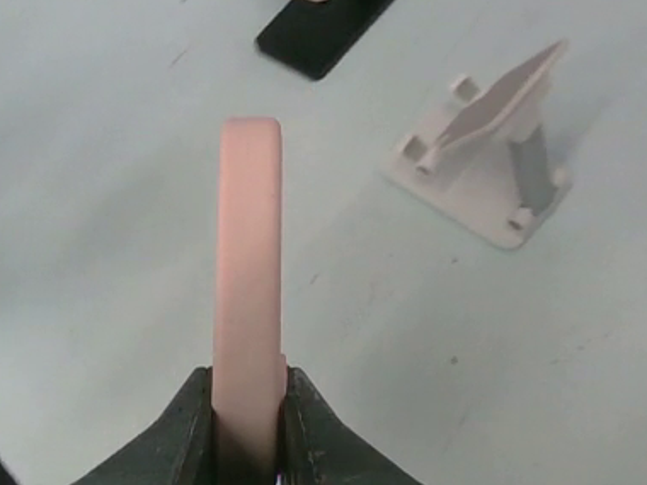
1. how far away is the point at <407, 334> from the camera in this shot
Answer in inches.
16.4 inches or so.
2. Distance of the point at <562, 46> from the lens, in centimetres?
The camera is 35.2 centimetres from the point at <562, 46>.
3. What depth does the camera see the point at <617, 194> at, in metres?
0.434 metres, roughly.
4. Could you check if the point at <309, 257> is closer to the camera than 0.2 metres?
No
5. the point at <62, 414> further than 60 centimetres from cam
No
